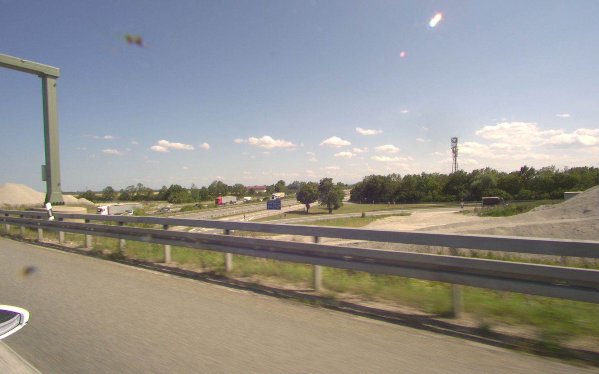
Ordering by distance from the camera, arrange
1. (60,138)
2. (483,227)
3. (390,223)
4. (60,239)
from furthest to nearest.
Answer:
(390,223) > (483,227) > (60,138) > (60,239)

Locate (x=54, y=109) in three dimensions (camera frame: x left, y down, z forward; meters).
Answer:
(11.93, -3.89, 14.88)

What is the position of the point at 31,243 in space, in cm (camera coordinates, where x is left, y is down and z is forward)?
(837, 152, 953)

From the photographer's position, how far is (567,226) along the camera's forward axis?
2867 centimetres

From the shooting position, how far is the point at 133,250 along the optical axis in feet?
26.3

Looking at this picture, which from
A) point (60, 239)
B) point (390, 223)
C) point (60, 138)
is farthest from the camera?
point (390, 223)

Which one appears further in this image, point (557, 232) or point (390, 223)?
point (390, 223)

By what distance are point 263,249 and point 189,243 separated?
29.4 m

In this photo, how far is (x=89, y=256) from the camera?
771cm

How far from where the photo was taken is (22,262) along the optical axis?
6883 millimetres

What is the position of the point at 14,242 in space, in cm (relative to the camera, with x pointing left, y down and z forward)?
(921, 154, 987)

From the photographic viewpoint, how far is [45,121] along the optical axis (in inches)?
589

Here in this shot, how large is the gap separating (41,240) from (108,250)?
3804 millimetres

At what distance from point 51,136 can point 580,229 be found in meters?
40.2

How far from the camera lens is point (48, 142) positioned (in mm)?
14900

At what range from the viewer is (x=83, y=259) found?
23.4 feet

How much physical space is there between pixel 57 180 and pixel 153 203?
5.12 m

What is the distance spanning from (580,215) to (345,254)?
87.0 ft

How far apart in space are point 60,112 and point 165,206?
714 centimetres

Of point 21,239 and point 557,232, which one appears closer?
point 21,239

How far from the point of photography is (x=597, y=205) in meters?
34.3

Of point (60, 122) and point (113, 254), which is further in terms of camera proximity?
point (60, 122)

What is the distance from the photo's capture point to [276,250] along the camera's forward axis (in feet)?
114
